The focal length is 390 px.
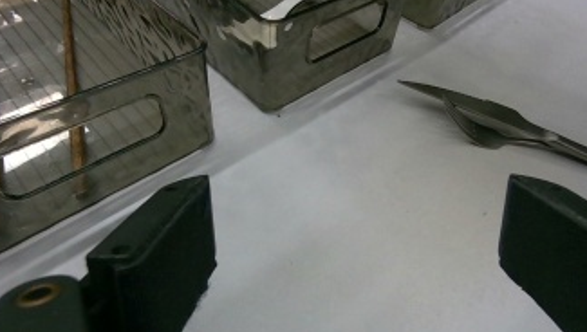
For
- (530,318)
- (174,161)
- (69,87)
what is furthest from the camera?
(69,87)

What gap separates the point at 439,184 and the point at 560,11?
0.33 metres

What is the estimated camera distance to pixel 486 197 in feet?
0.85

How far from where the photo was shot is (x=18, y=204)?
0.668ft

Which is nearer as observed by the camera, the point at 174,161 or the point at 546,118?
the point at 174,161

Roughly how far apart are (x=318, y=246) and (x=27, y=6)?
33.6 centimetres

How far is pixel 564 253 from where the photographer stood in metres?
0.07

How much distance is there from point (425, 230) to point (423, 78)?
154 mm

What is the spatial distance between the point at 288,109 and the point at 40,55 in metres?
0.20

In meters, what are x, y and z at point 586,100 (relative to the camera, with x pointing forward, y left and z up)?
(0.332, -0.265, 0.060)

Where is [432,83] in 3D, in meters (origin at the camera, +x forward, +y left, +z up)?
(0.333, -0.122, 0.072)

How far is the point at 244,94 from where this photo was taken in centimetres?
30.4

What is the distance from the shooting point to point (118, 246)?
71 mm

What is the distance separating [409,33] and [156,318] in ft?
1.23

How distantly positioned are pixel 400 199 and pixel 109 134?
19.8 centimetres

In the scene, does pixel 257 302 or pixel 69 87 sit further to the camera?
pixel 69 87

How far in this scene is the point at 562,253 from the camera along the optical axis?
7.3 centimetres

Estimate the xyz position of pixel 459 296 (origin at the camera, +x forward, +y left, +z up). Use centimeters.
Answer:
(21.3, -9.4, -7.4)

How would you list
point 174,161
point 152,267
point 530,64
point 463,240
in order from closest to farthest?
point 152,267 < point 463,240 < point 174,161 < point 530,64

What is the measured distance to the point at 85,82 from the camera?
303 mm

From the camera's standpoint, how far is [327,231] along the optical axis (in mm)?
237

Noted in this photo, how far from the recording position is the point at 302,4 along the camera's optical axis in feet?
1.22

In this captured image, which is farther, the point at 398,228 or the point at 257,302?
the point at 398,228
